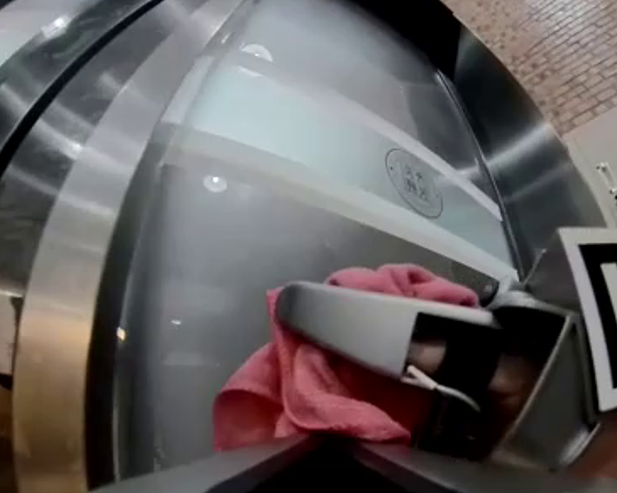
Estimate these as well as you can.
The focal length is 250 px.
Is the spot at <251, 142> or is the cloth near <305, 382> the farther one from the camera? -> Probably the spot at <251, 142>.
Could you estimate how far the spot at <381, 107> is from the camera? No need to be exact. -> Its depth is about 43 centimeters.
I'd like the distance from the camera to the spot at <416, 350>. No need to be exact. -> Depth: 8 centimeters.
